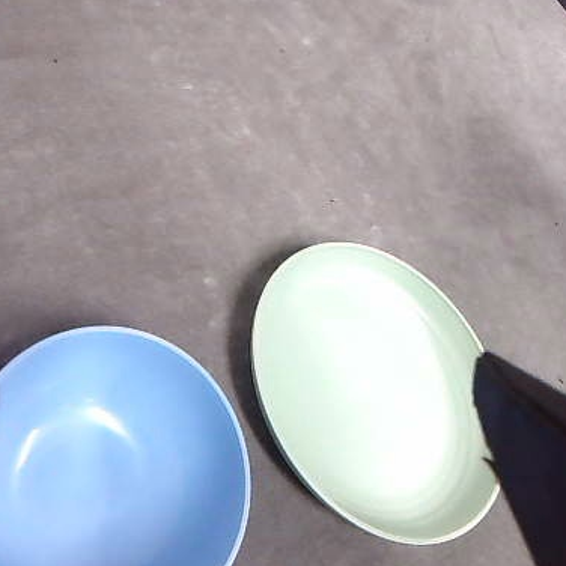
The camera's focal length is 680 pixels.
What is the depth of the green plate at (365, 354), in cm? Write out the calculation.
Physical span ~ 19.8 cm
Edge pixels: (353, 244), (388, 537)
Span in the image = sqrt((388 - 353)**2 + (537 - 244)**2) = 295 px
Depth = focal length * physical span / span in the image = 680 * 19.8 / 295 = 45.6 cm
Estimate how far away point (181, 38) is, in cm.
58.4
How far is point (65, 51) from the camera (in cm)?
51.2
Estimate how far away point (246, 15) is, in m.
0.645
